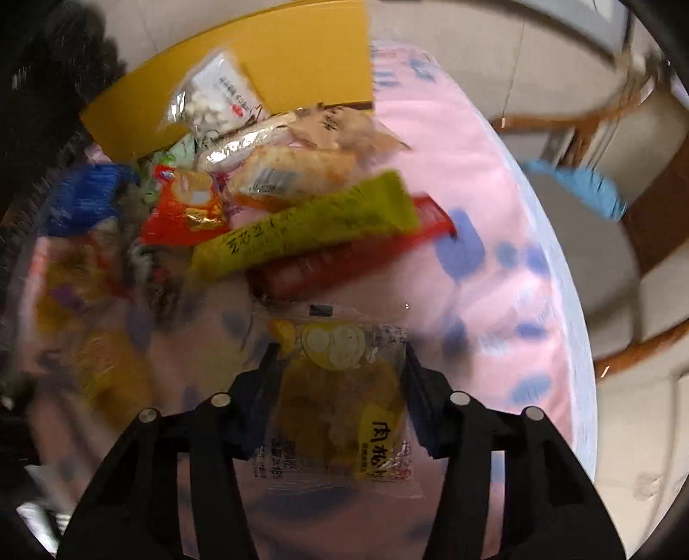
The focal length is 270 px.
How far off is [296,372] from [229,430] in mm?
43

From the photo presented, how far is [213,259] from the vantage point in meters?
0.135

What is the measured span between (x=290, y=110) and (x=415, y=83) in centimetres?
15.7

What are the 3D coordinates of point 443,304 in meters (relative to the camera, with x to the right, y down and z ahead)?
(0.053, 0.012, 0.131)

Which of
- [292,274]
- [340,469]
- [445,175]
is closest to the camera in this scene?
[340,469]

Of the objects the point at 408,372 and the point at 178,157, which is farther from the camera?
the point at 178,157

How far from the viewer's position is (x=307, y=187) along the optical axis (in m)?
0.141

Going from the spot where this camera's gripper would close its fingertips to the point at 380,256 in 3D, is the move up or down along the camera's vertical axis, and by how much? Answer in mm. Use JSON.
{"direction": "up", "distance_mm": 50}

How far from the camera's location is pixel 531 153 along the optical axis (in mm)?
595

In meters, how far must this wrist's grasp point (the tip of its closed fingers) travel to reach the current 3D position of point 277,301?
0.044

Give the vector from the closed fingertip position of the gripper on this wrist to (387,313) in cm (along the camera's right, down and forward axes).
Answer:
(2.2, -2.0, 0.4)

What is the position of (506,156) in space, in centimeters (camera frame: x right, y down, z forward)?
(13.7, -10.5, 17.2)

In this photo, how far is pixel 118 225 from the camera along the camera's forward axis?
146mm

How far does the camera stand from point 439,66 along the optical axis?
0.855ft

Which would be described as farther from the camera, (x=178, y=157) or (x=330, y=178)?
(x=178, y=157)

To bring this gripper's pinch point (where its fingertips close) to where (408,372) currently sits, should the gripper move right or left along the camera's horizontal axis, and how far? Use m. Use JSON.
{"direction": "right", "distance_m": 0.026}

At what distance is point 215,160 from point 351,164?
114mm

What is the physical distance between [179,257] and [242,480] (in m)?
0.132

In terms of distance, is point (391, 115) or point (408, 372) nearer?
point (408, 372)

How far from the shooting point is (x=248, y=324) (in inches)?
5.53

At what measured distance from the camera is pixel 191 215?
145 millimetres

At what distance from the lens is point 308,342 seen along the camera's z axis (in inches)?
4.33

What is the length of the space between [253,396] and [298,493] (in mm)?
70

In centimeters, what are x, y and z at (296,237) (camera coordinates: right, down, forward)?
(-2.2, -2.1, 12.3)

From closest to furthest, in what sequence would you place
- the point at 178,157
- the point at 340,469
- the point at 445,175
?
1. the point at 340,469
2. the point at 445,175
3. the point at 178,157

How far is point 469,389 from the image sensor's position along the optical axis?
0.111m

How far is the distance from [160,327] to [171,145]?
202 mm
